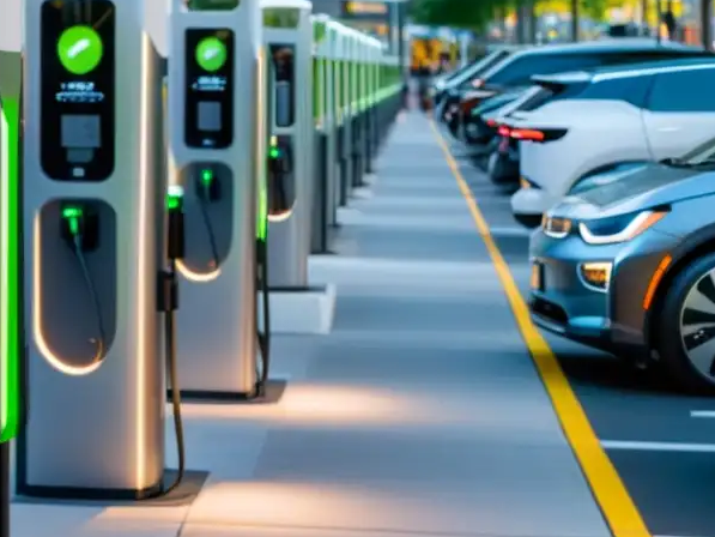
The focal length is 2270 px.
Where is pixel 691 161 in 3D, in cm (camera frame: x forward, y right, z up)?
(1275, 188, 60)

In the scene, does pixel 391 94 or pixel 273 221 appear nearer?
pixel 273 221

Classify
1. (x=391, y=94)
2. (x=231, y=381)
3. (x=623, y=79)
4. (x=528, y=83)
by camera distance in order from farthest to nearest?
1. (x=391, y=94)
2. (x=528, y=83)
3. (x=623, y=79)
4. (x=231, y=381)

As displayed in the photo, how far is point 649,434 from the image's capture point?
10553 millimetres

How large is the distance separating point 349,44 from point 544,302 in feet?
49.5

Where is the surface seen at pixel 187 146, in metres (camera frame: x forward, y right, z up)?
(11.49, -0.86, 0.62)

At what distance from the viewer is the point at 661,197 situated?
1176cm

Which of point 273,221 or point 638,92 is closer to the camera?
point 273,221

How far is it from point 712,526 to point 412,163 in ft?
115

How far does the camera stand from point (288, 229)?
16.1 meters

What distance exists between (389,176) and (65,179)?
29.3 meters

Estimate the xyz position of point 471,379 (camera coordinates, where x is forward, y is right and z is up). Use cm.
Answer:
(1243, 62, -61)

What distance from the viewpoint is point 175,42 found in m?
11.8

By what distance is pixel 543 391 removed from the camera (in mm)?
11965

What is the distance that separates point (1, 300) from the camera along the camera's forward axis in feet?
19.6

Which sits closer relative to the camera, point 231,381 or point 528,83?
point 231,381

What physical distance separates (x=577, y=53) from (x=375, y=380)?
16.2m

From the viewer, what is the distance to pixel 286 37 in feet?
58.8

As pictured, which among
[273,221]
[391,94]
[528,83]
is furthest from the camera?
[391,94]

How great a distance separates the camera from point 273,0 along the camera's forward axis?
17.8 meters

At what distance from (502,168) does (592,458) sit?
18.7m

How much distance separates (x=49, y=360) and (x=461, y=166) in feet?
113

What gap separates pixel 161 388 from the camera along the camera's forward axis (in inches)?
340
